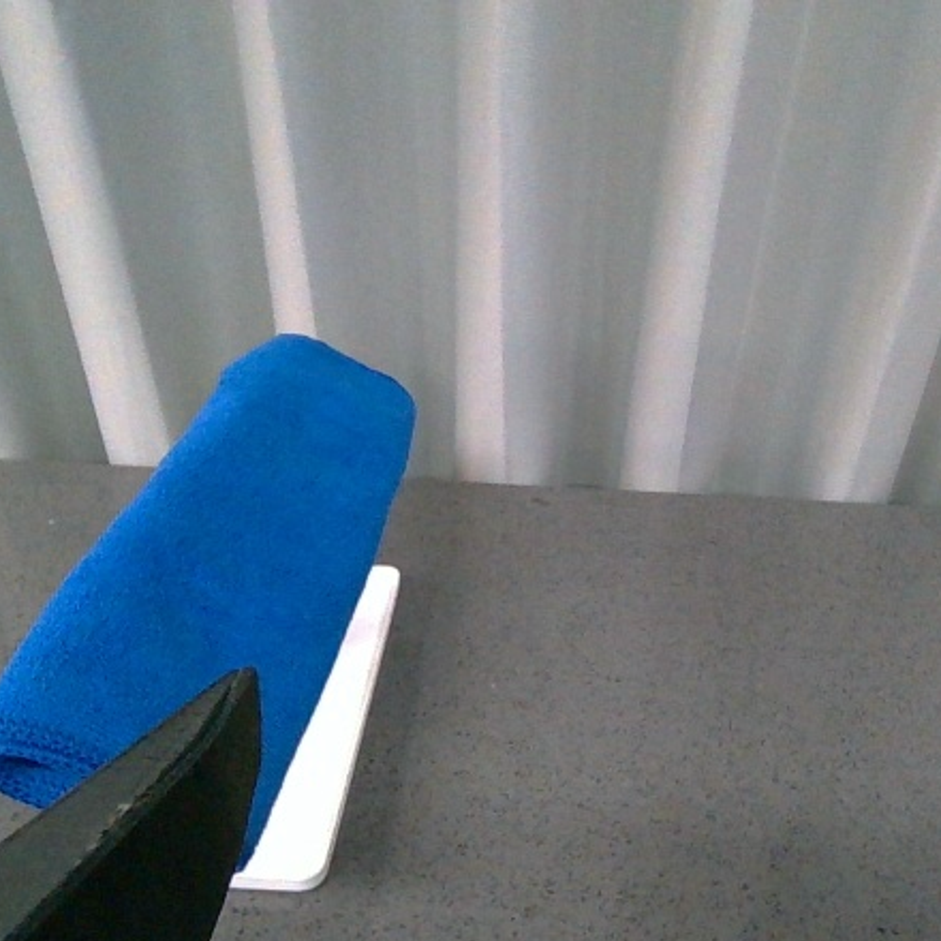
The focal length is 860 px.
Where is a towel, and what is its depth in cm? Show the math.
Position in the image: (208, 569)
Opposite edges: (97, 541), (339, 643)
Size in pixels = √((339 − 97)² + (643 − 541)²) = 263 px
Real size ≈ 10.2 cm
Distance from the camera = focal length × real size ÷ size in pixels = 860 × 10.2 ÷ 263 = 33.4 cm
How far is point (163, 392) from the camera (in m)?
0.676
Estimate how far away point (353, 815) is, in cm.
41.6
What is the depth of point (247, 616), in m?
0.338
